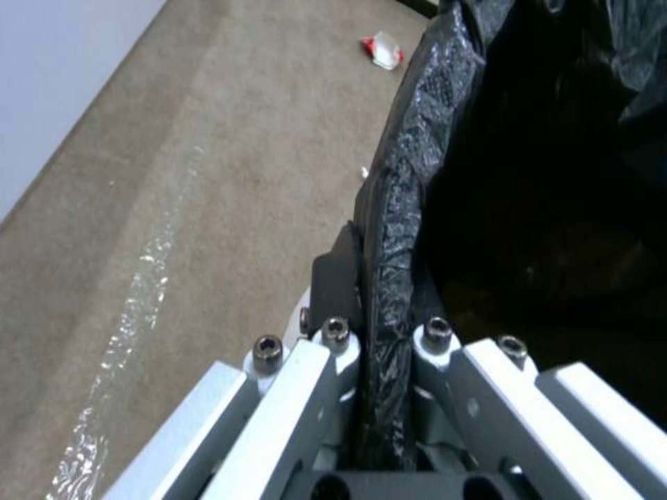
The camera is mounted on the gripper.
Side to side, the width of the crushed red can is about ninety-eight millimetres.
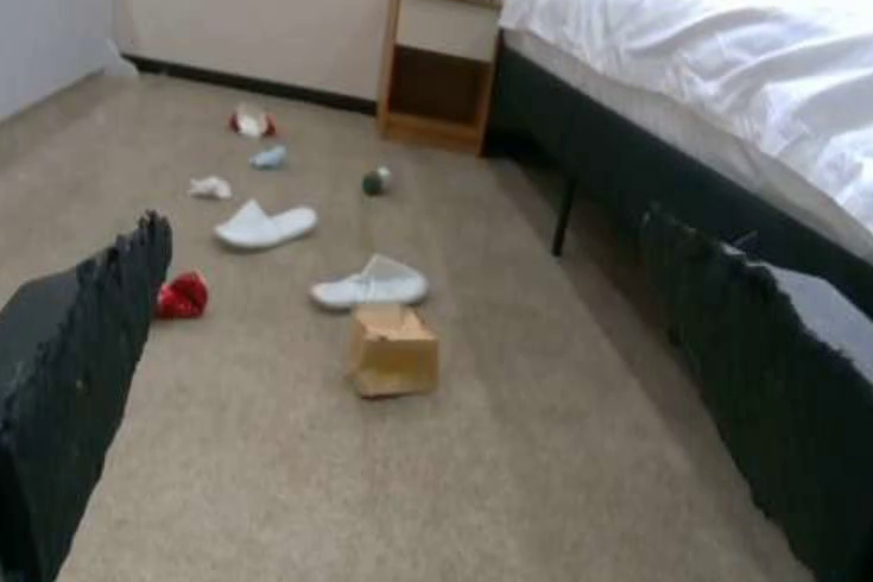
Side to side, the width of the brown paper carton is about one hundred forty-one millimetres.
